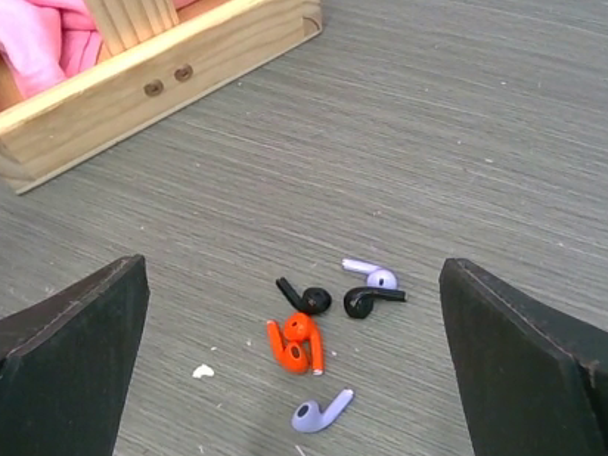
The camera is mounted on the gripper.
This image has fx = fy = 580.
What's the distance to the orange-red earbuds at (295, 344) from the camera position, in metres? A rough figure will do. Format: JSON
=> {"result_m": 0.29}
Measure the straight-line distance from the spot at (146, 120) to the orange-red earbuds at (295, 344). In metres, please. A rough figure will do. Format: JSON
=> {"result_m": 0.18}
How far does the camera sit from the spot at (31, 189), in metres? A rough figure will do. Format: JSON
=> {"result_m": 0.37}
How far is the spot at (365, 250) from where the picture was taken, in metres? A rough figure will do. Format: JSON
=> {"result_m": 0.33}
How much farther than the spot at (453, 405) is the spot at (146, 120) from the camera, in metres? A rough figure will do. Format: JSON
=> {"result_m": 0.09}
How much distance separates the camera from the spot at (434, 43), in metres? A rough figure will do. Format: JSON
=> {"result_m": 0.40}
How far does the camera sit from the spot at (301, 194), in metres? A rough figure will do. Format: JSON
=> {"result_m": 0.35}
